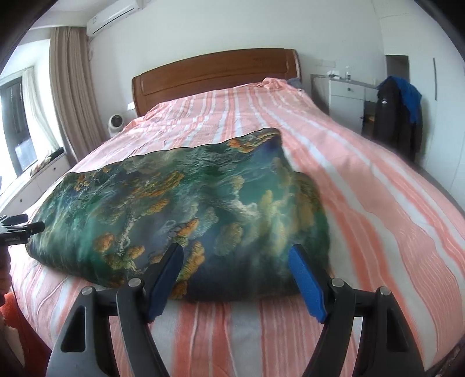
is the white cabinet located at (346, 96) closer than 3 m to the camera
yes
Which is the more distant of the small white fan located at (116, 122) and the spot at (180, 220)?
the small white fan located at (116, 122)
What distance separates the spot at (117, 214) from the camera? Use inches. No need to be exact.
7 in
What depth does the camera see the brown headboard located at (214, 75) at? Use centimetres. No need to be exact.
154 cm
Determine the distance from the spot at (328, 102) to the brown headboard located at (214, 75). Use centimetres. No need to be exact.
119 cm
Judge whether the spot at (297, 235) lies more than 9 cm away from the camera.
yes
